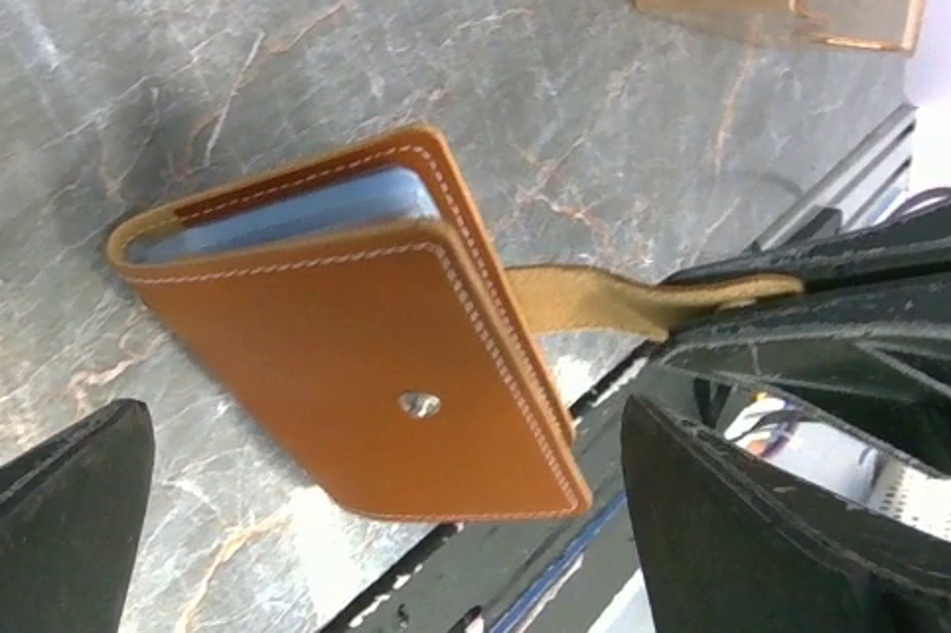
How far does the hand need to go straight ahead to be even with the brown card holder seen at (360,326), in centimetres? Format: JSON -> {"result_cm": 2.3}
